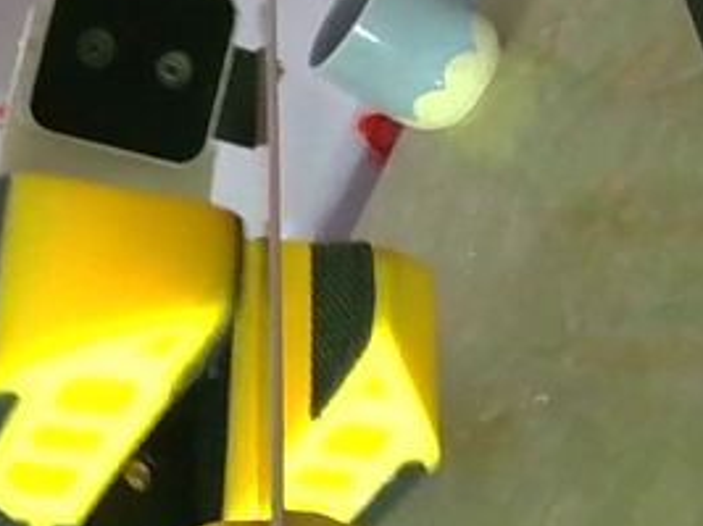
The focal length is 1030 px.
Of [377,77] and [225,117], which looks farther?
[377,77]

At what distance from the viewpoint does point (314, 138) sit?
821mm

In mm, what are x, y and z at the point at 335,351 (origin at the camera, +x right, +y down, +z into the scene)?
(-3, 13, 152)

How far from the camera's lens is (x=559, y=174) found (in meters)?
0.508

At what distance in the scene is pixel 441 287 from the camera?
564 millimetres

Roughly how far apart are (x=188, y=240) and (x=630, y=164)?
1.165ft

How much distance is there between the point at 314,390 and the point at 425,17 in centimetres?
48.8

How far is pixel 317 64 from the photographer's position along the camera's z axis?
656mm

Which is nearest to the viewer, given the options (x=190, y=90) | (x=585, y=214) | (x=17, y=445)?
(x=17, y=445)

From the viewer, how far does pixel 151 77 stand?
0.713 ft

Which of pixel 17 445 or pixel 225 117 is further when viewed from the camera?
pixel 225 117

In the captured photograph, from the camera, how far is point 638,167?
452 millimetres

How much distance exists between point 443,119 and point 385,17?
8.1 cm

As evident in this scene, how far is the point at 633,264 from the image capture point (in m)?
0.424

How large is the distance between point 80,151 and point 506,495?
270 mm

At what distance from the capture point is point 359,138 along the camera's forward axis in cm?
83.3

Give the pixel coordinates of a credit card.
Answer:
[269, 11]

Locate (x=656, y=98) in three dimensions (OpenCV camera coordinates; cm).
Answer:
(13.5, -7.4, 46.4)
